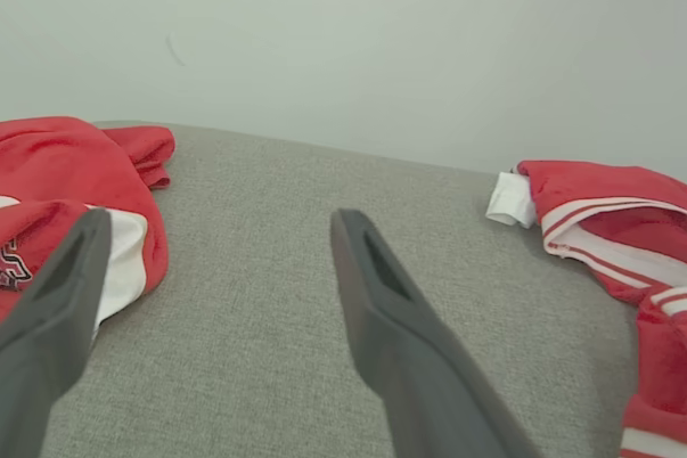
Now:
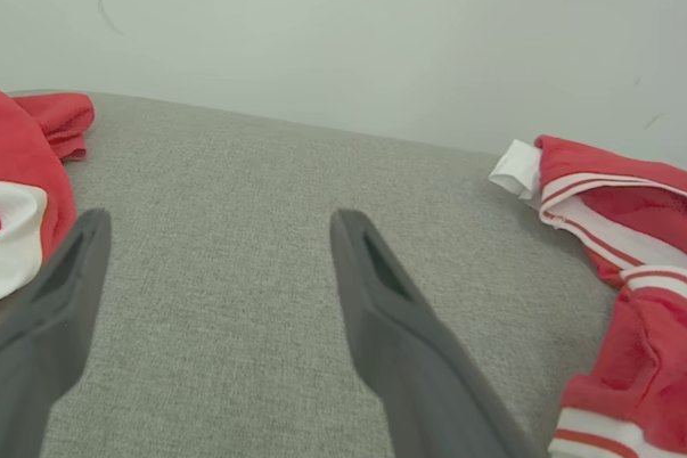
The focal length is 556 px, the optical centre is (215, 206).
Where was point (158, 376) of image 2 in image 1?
[255, 387]
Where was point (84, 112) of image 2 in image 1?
[166, 143]
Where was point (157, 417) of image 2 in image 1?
[257, 424]
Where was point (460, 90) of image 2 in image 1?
[517, 120]
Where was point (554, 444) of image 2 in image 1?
out of view
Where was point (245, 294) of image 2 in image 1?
[327, 315]
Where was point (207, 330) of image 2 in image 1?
[296, 347]
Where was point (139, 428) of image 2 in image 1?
[241, 433]
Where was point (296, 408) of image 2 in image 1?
[383, 419]
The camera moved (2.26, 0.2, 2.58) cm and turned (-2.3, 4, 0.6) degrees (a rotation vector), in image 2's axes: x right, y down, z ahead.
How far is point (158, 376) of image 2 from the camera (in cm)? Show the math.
In image 1: (255, 387)
Lens distortion: small
With the camera's turn undone = (255, 387) rotated by (2.3, -4, -0.6) degrees = (218, 362)
Shift in x = 218 - 158 = 60 px
Pixels from centre = 218 - 215 = 3 px
Depth = (focal length * move right - pixels from centre * move ahead) / shift = (556 * 2.26 - 3 * 2.58) / 60 = (1256.56 - 7.74) / 60 = 1248.82 / 60 = 20.8 cm
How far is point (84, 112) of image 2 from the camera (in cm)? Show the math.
In image 1: (166, 143)
Lens distortion: small
With the camera's turn undone = (166, 143) rotated by (2.3, -4, -0.6) degrees = (125, 120)
Shift in x = 125 - 84 = 41 px
Pixels from centre = 125 - 215 = -90 px
Depth = (focal length * move right - pixels from centre * move ahead) / shift = (556 * 2.26 - (-90) * 2.58) / 41 = (1256.56 - (-232.2)) / 41 = 1488.76 / 41 = 36.3 cm
